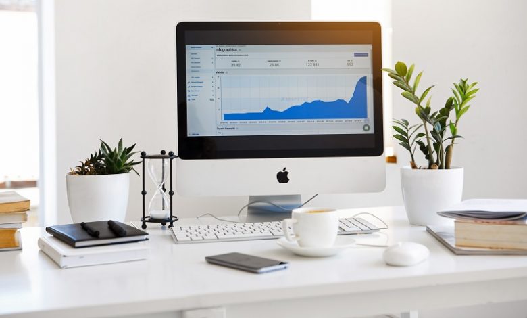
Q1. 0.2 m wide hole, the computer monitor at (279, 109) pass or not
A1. no

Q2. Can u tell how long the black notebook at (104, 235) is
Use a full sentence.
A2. The true length of the black notebook at (104, 235), not its pixel size, is 0.19 m.

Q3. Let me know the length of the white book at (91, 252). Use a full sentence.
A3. The object referred to as the white book at (91, 252) is roughly 0.20 m long.

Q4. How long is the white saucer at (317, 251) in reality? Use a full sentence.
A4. The longest side of the white saucer at (317, 251) is approximately 0.14 m.

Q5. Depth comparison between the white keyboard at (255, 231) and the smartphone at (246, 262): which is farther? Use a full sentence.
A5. Comparing the smartphone at (246, 262) and the white keyboard at (255, 231), the more distant object is the white keyboard.

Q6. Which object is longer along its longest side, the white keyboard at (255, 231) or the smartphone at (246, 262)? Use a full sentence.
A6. Out of the white keyboard at (255, 231) and the smartphone at (246, 262), the one that is bigger in person is the white keyboard.

